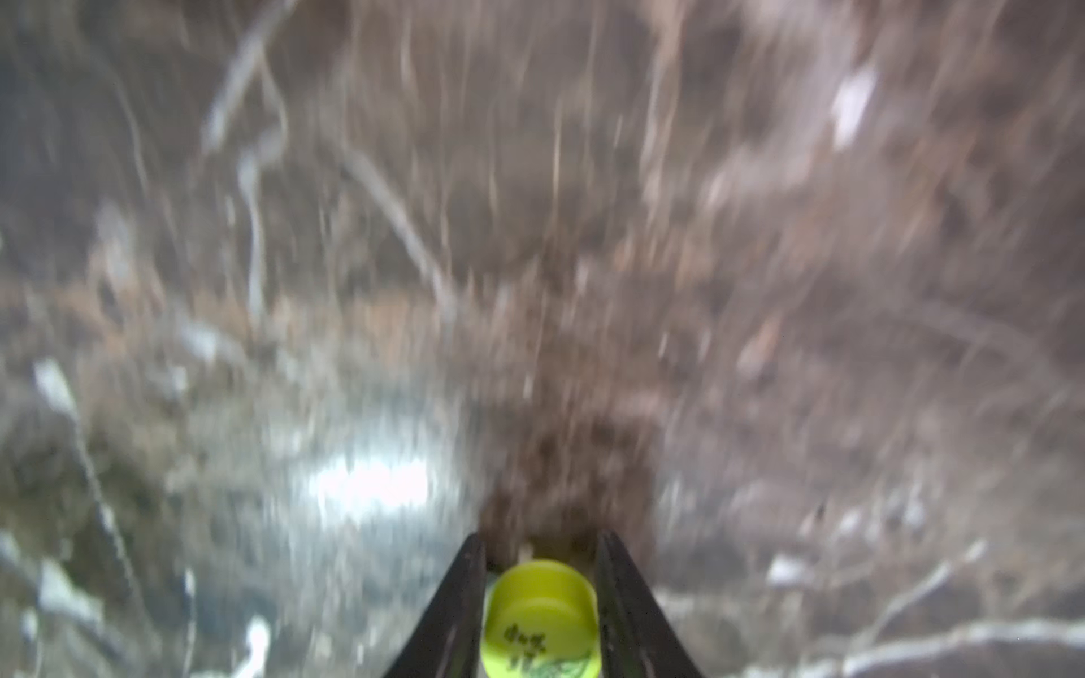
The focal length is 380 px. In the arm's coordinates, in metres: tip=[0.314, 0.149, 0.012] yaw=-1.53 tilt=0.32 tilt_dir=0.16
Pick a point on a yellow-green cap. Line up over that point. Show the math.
Yellow-green cap: at (539, 622)
Where the gripper would land: (541, 556)
Error right in the picture ≈ 0.001 m
Error up in the picture ≈ -0.006 m
Picture right, in the arm's axes = (cos(yaw), sin(yaw)) = (cos(-1.53), sin(-1.53)) = (0.041, -0.999)
Picture up, in the arm's axes = (-sin(yaw), cos(yaw)) = (0.999, 0.041)
Move = error right · picture right + error up · picture up = 0.001 · (0.041, -0.999) + (-0.006) · (0.999, 0.041) = (-0.006, -0.001) m
Target = tip + move = (0.314, 0.149) + (-0.006, -0.001) = (0.308, 0.148) m
Length of the move = √((-0.006)² + (-0.001)²) = 0.006 m
Lined up already (within 0.02 m)? 0.006 < 0.02, so yes
